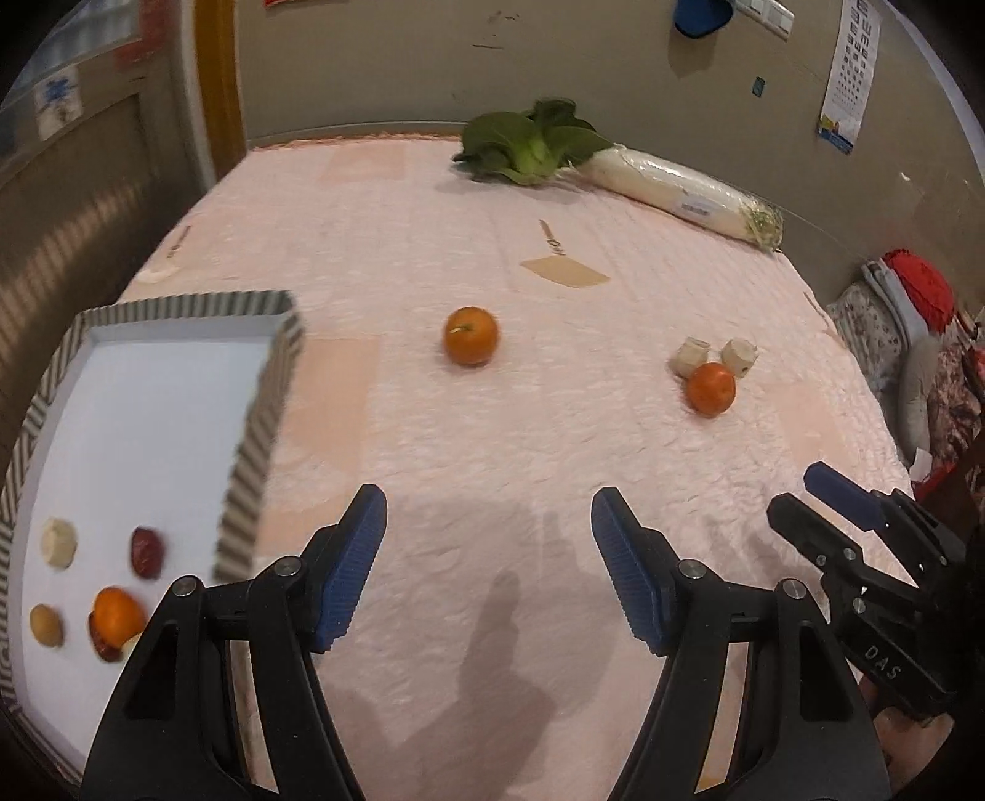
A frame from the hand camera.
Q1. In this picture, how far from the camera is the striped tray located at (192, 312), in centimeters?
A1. Approximately 19.0 cm

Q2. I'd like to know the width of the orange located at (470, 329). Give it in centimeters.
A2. Approximately 3.0 cm

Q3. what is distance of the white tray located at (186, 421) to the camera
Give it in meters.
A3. Approximately 0.174 m

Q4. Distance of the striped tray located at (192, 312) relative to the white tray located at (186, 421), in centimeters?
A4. Approximately 7.4 cm

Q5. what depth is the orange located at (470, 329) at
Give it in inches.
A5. Approximately 8.1 in

